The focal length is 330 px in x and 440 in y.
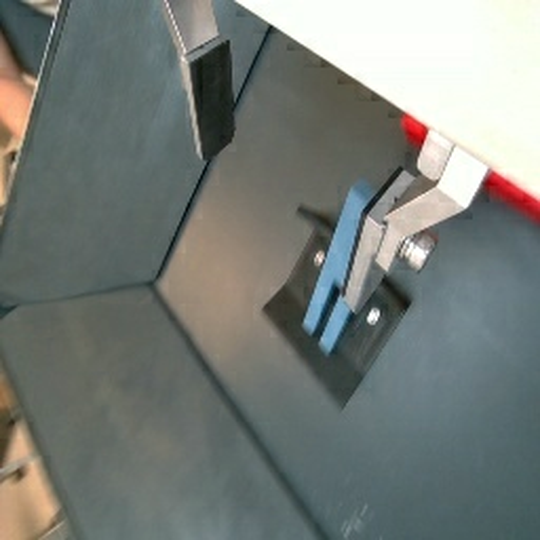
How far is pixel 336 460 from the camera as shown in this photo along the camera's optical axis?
1.240 ft

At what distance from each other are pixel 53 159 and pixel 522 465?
1.891 feet

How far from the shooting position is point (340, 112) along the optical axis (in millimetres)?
371

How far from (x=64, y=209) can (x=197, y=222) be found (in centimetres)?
18.1

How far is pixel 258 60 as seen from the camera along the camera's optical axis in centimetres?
41.9

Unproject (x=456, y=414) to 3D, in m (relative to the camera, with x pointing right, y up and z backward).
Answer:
(0.189, -0.106, -0.320)

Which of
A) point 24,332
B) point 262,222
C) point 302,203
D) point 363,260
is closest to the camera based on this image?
point 363,260

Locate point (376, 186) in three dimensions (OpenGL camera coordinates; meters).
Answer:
(0.121, 0.067, -0.353)

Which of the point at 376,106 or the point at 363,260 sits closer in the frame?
the point at 363,260

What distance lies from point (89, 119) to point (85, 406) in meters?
0.279

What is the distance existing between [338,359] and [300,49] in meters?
0.276

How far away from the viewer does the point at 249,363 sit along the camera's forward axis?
1.417ft

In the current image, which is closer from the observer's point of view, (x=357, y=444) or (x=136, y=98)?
(x=357, y=444)

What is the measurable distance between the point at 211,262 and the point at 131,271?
133mm

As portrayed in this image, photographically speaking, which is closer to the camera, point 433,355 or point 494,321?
point 494,321

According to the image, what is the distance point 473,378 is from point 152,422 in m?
0.369

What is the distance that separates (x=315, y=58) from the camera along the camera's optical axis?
0.383 m

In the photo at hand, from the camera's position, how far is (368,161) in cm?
35.7

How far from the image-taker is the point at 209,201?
1.505 ft

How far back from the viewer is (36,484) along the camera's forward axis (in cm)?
178.5

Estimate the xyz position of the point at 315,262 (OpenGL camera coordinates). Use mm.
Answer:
(58, 6, -376)

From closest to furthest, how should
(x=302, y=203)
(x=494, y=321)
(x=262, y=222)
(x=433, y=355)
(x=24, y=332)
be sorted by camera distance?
(x=494, y=321) → (x=433, y=355) → (x=302, y=203) → (x=262, y=222) → (x=24, y=332)

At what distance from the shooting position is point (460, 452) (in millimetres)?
319
